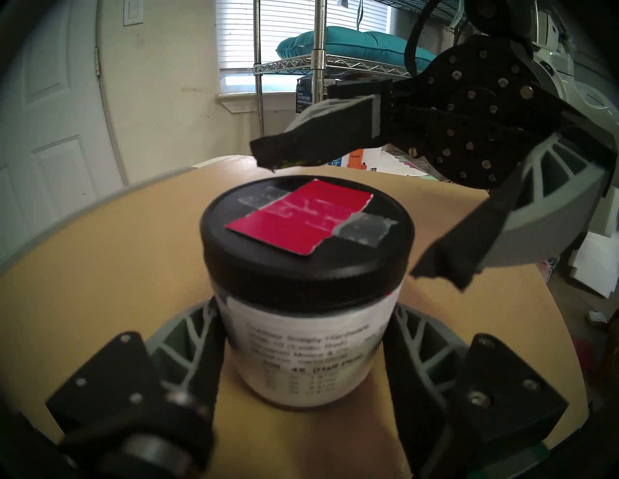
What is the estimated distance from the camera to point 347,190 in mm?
93

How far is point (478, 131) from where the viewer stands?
0.370 feet

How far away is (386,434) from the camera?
8.7cm

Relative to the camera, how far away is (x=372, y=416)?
0.307 feet

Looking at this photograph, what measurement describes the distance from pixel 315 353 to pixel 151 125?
0.999 metres

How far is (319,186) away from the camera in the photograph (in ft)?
0.315

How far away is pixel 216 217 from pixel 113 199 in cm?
28.3

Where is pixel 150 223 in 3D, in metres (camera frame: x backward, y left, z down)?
(-0.222, 0.159, -0.014)

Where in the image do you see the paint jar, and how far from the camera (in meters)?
(305, 351), 0.070 meters

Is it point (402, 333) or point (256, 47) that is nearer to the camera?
point (402, 333)

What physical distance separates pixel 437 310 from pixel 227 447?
0.451ft

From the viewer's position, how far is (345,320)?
0.066 meters

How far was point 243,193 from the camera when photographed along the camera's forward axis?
0.290ft

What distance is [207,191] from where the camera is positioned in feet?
0.972

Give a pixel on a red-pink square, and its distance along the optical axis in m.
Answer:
(299, 219), 0.075 m

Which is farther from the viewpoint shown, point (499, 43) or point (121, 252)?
point (121, 252)

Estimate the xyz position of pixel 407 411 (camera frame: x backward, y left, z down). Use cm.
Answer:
(-6.7, -3.2, 5.5)

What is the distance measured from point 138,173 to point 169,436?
1.043 meters

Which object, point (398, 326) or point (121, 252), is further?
point (121, 252)
